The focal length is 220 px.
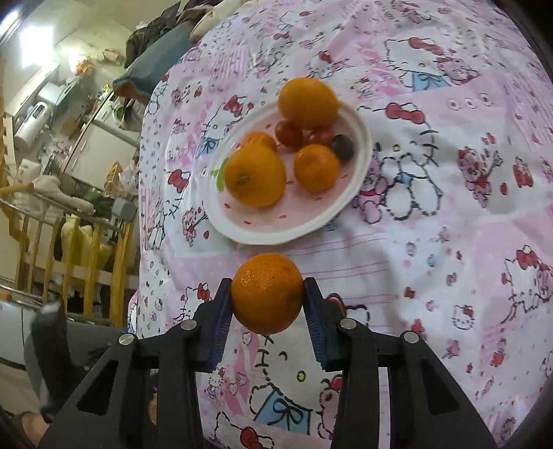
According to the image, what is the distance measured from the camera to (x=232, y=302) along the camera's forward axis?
10.6 centimetres

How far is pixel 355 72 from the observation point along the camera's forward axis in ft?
0.719

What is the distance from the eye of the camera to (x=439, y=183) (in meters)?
0.137

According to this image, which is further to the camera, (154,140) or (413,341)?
(154,140)

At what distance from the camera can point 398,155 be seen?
0.161 meters

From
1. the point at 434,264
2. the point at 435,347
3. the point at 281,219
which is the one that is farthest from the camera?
the point at 281,219

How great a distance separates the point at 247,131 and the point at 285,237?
17.5cm

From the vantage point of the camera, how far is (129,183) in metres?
1.615

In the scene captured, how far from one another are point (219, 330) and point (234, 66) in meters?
0.498

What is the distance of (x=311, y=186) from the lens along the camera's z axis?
0.192m

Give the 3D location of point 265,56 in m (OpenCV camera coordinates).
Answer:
(-0.018, -0.336, 0.337)

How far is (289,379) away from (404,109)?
0.274 metres

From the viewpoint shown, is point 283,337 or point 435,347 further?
point 283,337

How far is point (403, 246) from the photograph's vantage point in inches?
5.34

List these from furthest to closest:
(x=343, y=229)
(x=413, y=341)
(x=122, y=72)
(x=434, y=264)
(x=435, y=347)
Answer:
1. (x=122, y=72)
2. (x=343, y=229)
3. (x=434, y=264)
4. (x=435, y=347)
5. (x=413, y=341)

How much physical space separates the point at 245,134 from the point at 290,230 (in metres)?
0.166

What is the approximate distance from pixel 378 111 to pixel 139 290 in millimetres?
404

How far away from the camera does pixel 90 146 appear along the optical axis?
161.2 centimetres

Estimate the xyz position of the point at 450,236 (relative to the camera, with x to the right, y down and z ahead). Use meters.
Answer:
(0.128, 0.008, 0.121)

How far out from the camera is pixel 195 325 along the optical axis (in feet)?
0.241

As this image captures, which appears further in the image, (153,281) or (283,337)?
(153,281)

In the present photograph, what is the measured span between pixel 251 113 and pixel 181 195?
0.157 m

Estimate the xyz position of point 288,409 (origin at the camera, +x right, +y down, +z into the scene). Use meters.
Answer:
(0.012, 0.154, 0.131)
